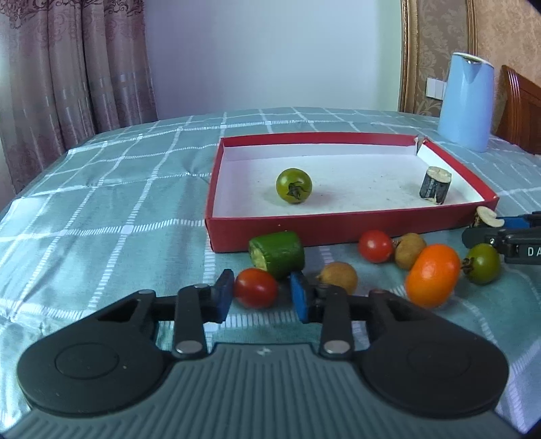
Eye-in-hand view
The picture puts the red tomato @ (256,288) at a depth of 14 centimeters.
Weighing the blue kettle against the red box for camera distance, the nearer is the red box.
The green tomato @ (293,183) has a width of 3 centimeters.
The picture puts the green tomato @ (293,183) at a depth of 23 centimeters.
